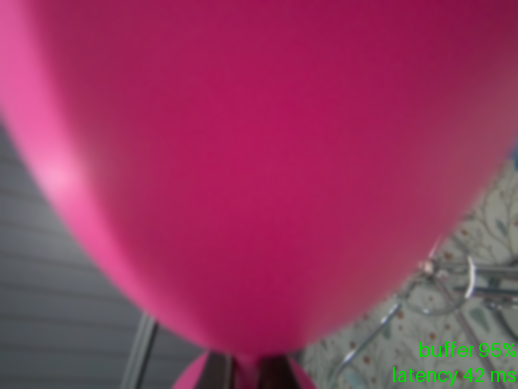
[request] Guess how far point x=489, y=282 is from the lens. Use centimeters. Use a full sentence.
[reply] In this image, the depth of point x=489, y=282 is roughly 36.7 cm.
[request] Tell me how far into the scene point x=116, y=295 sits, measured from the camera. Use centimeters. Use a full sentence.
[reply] Seen from the camera, point x=116, y=295 lies at a depth of 49.1 cm.
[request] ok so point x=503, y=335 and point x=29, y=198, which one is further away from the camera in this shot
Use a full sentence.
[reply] For point x=503, y=335 versus point x=29, y=198, the deeper object is point x=29, y=198.
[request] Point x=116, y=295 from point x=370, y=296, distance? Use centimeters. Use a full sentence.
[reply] The actual distance between point x=116, y=295 and point x=370, y=296 is close to 59.0 cm.
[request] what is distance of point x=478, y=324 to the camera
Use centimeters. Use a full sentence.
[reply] From where the picture was taken, point x=478, y=324 is about 36.5 cm away.
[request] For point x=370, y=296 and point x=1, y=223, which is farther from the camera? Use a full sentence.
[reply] When point x=370, y=296 and point x=1, y=223 are compared by camera distance, the farther is point x=1, y=223.
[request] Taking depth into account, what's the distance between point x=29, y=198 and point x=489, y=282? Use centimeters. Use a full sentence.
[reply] The distance from point x=29, y=198 to point x=489, y=282 is 85.0 cm.
